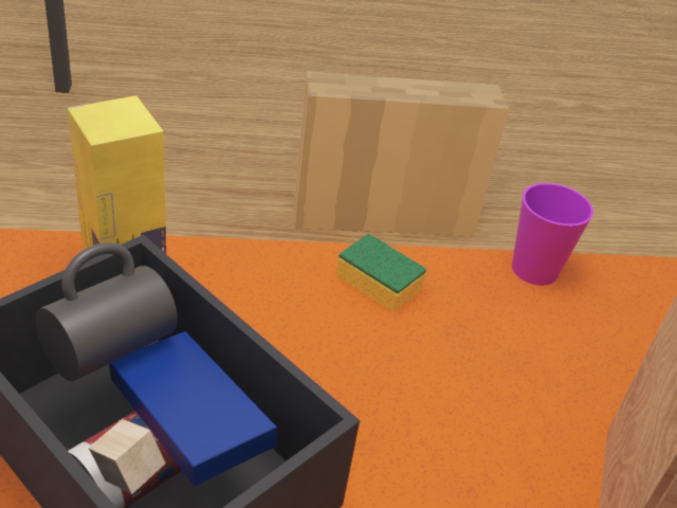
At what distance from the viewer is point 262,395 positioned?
75.3cm

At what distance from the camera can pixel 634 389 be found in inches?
30.76

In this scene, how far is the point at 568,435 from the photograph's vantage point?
83.9 cm

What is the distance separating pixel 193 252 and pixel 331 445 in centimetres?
40.5

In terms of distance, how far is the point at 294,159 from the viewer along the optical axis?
2.598m

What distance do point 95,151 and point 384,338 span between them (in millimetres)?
364

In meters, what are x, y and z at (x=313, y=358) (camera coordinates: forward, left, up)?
(0.881, 0.026, -0.111)

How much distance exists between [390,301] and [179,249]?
262 mm

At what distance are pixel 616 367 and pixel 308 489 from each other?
0.423 meters

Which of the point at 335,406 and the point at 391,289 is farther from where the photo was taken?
the point at 391,289

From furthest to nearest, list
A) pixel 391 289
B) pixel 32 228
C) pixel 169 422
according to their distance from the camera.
pixel 32 228 → pixel 391 289 → pixel 169 422

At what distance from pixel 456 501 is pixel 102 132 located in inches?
18.80

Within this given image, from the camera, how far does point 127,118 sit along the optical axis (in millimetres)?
808

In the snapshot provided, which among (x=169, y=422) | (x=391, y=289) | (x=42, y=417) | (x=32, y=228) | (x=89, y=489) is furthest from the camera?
(x=32, y=228)

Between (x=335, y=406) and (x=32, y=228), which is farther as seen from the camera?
(x=32, y=228)

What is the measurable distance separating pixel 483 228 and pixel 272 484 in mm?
1895

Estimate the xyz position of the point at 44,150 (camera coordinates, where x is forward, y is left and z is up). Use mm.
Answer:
(2481, 879, 309)

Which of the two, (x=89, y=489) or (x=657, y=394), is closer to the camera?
(x=89, y=489)

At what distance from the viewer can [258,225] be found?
232.0cm

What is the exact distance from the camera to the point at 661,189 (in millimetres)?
2703

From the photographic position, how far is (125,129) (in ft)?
2.598

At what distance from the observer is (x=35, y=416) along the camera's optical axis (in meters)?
0.638

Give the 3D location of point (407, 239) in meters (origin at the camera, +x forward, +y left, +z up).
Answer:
(2.349, -0.196, 0.041)
